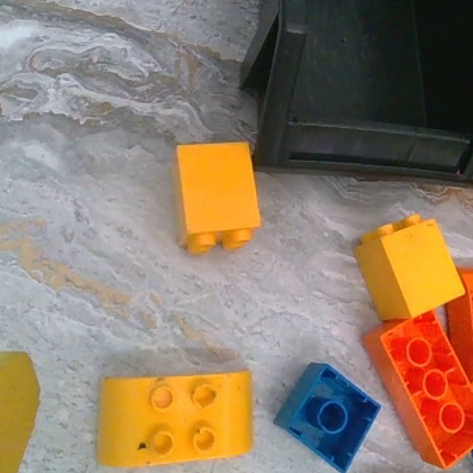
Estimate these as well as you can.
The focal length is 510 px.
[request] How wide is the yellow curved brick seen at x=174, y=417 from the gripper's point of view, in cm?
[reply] 3.1 cm
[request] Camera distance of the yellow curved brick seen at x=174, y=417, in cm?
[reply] 19.8 cm
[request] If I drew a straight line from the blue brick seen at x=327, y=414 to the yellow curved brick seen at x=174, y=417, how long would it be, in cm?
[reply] 6.6 cm
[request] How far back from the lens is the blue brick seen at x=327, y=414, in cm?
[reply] 22.1 cm
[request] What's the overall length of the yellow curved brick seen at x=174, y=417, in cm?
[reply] 6.1 cm
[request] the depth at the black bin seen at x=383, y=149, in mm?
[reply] 240 mm
